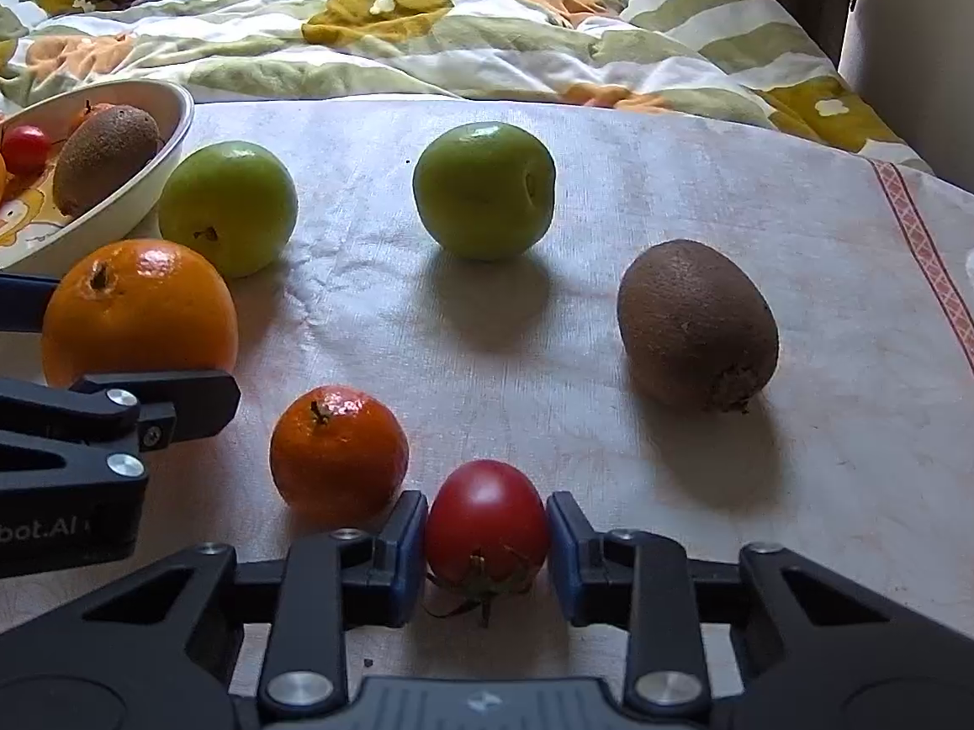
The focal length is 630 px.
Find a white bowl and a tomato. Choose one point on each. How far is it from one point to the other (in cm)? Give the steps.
White bowl: pixel (40, 249), depth ~ 19.7 cm
Tomato: pixel (489, 518), depth ~ 12.7 cm
Difference across the image ~ 18.8 cm
Depth difference = 19.7 - 12.7 = 7.0 cm
Total distance = sqrt(difference across the image**2 + depth difference**2) = sqrt(18.8**2 + 7.0**2) = 20.1 cm
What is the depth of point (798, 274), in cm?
24.3
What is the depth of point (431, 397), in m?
0.197
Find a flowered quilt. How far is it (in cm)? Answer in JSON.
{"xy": [694, 63], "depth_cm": 73.9}
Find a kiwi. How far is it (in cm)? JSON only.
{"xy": [699, 329], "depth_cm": 17.5}
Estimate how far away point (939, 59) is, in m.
0.778
